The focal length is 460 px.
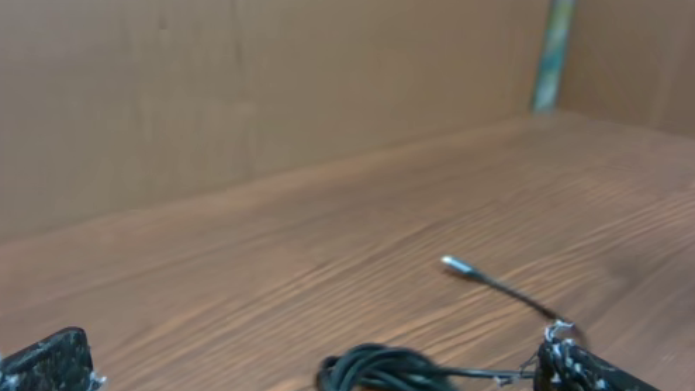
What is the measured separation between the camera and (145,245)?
515 mm

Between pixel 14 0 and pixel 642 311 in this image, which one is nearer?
pixel 642 311

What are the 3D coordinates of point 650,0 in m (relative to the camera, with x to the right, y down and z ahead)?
(0.554, -0.358, 0.867)

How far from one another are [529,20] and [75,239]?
2.978 feet

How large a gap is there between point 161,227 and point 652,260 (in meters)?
0.552

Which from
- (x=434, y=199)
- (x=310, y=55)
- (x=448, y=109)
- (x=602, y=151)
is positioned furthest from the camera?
(x=448, y=109)

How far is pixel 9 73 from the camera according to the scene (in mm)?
475

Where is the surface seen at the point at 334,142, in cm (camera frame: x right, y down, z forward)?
(-2.4, -8.8, 76.3)

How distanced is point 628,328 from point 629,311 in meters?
0.025

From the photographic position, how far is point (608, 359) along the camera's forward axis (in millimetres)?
366

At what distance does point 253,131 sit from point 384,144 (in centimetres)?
25.8

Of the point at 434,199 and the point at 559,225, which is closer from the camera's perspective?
the point at 559,225

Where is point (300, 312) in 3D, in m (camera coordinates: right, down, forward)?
(-0.043, 0.105, 0.410)

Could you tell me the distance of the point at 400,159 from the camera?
30.09 inches

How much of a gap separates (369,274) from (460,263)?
0.091 metres

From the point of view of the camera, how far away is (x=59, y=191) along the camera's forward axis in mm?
543

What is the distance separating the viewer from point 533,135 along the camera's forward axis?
879 millimetres

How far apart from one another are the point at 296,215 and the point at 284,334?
0.717ft

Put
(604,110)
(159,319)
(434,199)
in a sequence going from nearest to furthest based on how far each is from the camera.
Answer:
(159,319) → (434,199) → (604,110)

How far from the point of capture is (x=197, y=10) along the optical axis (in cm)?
56.9

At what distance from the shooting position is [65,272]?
463 millimetres

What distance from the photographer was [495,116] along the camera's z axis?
0.985m

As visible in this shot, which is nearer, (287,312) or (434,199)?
(287,312)
